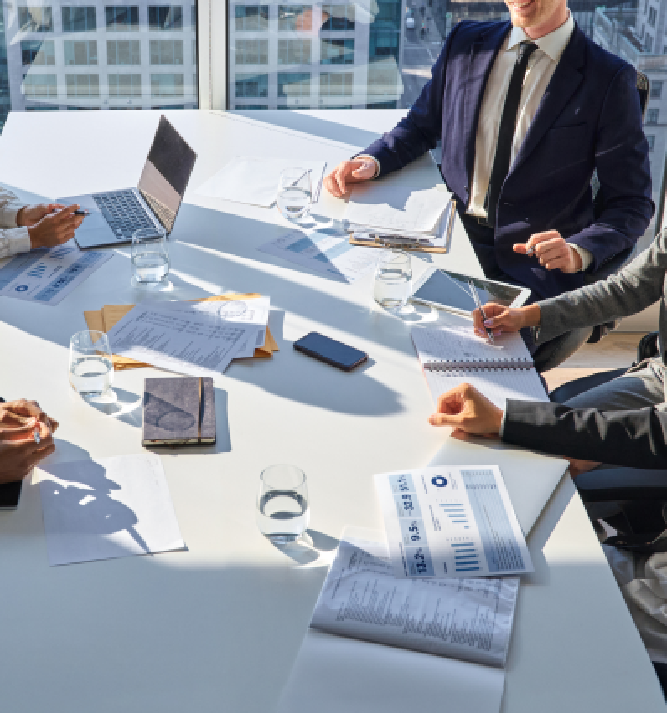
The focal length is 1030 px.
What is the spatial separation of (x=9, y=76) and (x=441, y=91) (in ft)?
5.41

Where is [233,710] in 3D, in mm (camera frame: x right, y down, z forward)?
(-124, 437, 1303)

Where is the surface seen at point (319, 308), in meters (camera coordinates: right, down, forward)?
(-0.03, -0.11, 2.28)

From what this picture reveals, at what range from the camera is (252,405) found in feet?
6.30

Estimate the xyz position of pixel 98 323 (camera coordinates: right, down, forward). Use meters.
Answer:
(-0.50, -0.07, 2.16)

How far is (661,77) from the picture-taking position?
3757 mm

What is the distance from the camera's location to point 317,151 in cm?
322

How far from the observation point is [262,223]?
2708 millimetres

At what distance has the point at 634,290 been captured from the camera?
2452 millimetres

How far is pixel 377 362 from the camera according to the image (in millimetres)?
2084

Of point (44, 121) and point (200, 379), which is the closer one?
point (200, 379)

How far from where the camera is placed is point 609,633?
1.45 meters

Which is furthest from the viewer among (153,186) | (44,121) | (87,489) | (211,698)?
(44,121)

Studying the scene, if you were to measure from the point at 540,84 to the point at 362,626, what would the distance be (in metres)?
1.92

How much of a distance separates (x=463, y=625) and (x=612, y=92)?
1.81m

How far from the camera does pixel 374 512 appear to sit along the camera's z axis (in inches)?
65.3

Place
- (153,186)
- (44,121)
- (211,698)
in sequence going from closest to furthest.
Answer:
(211,698), (153,186), (44,121)

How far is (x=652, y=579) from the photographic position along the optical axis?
1803mm

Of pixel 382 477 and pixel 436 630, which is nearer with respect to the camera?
pixel 436 630

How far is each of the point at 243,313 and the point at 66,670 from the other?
102 centimetres

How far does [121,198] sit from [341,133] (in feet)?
2.97

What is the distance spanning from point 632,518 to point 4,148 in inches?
85.3

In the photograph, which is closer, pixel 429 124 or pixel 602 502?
pixel 602 502
